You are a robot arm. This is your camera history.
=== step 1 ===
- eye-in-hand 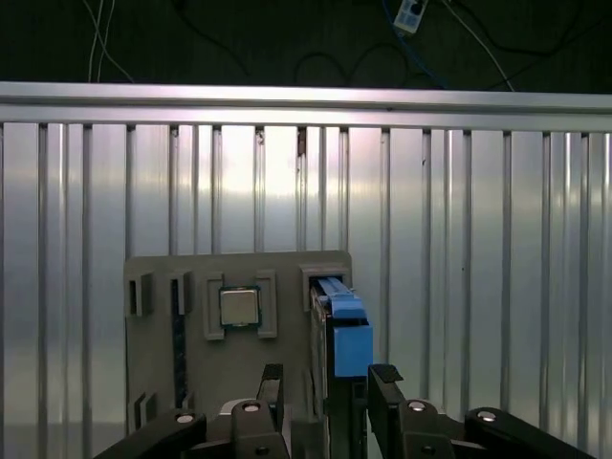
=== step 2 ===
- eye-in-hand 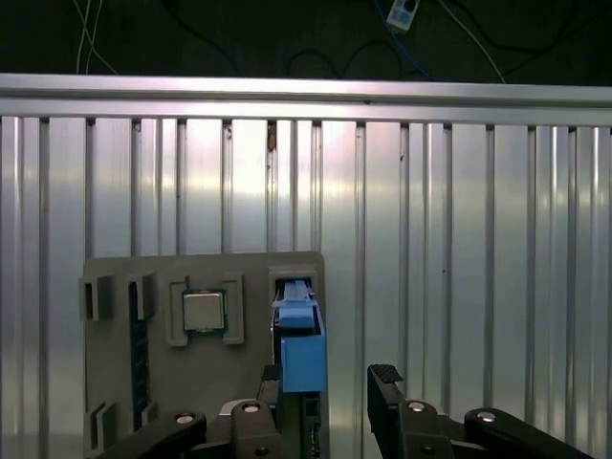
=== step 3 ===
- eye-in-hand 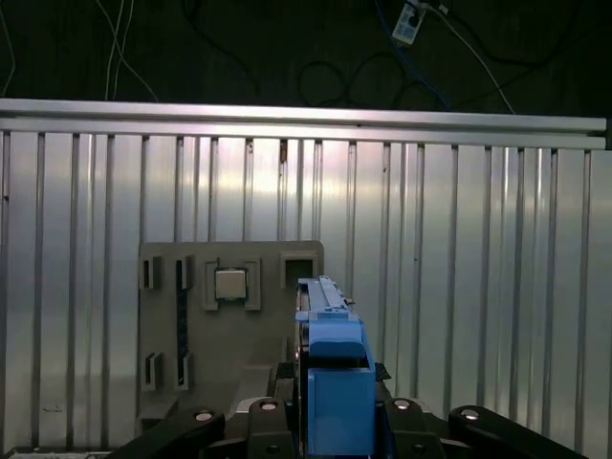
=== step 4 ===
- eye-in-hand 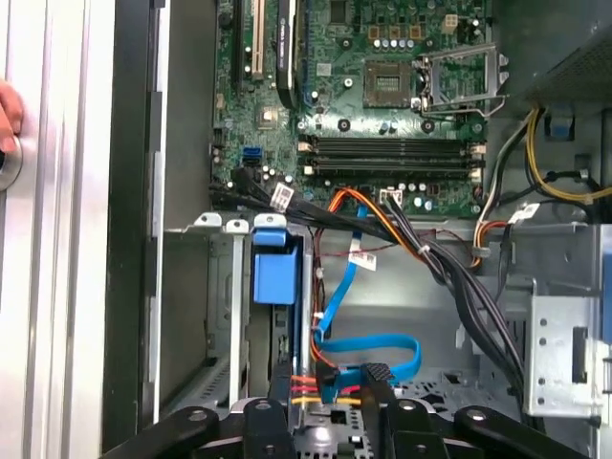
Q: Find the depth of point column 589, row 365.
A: about 19.0cm
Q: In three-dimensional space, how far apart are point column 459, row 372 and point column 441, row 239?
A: about 12.5cm
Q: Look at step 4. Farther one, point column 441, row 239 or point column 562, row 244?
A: point column 441, row 239
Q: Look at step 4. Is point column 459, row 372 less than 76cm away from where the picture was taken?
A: yes
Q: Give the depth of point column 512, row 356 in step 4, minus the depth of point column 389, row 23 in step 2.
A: -94.6cm
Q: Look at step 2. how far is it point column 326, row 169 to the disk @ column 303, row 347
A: about 19.7cm
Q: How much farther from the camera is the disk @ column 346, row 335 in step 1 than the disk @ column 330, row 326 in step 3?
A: 7.4cm
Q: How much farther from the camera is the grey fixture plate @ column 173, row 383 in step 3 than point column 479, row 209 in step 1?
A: 6.3cm
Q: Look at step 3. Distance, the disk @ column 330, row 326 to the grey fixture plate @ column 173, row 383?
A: about 37.0cm
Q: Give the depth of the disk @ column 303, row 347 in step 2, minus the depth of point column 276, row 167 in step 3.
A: -26.1cm
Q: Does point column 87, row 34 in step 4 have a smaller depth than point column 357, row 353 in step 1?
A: no
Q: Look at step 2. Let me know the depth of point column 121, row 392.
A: about 32.6cm
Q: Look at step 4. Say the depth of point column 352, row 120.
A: about 34.3cm
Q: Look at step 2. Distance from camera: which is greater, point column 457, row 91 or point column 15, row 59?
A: point column 15, row 59
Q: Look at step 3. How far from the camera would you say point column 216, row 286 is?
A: about 41.9cm
